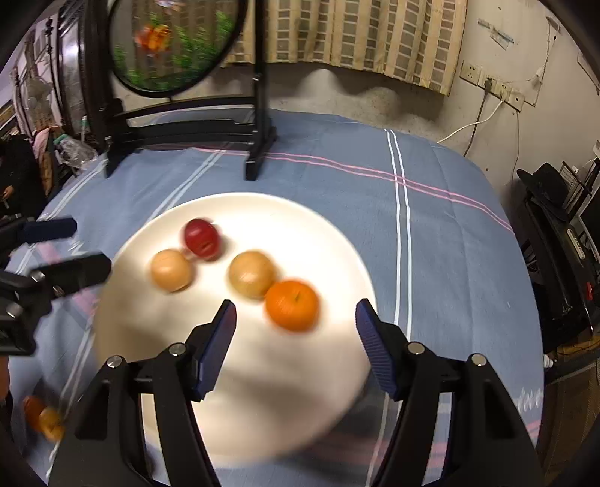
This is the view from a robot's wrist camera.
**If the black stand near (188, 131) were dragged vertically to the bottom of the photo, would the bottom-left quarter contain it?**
yes

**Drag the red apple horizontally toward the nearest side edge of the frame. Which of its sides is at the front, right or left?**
left

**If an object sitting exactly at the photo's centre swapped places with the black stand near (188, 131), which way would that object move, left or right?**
left

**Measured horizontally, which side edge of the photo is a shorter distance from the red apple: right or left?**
left

